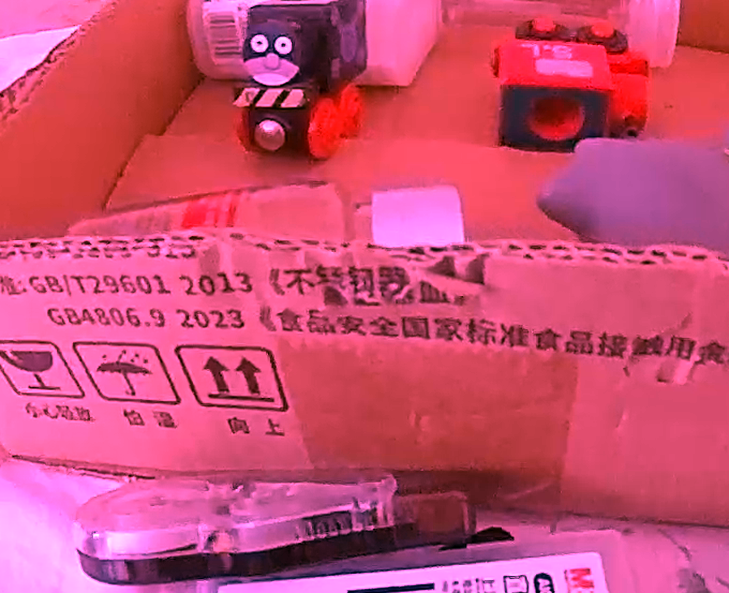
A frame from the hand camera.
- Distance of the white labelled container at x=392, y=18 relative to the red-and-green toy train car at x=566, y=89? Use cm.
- Approx. 6.7 cm
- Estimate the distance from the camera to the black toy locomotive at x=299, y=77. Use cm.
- Approx. 23.2 cm
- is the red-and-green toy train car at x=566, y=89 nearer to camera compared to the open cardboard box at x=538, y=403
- No
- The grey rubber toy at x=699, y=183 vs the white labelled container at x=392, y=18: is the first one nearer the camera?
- Yes
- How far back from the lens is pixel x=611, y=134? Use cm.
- Approx. 24.8 cm
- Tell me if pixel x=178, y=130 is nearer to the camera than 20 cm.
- No
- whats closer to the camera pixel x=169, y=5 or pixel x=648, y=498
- Pixel x=648, y=498
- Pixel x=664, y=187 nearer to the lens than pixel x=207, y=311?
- No
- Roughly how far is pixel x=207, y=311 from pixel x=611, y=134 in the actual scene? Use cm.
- Approx. 16.1 cm
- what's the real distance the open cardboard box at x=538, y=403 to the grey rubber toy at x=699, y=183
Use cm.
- Approx. 7.1 cm
